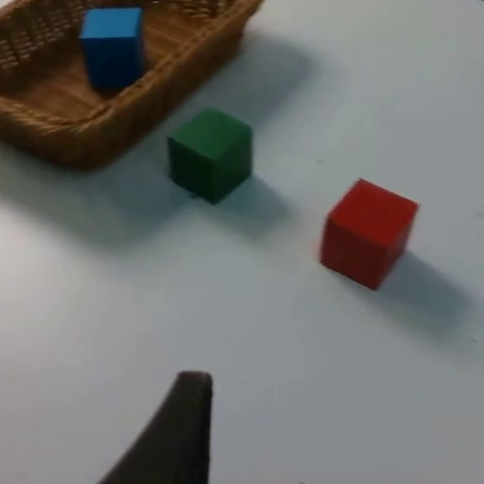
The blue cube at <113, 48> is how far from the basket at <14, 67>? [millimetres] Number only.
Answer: 111
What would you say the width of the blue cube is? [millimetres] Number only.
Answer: 55
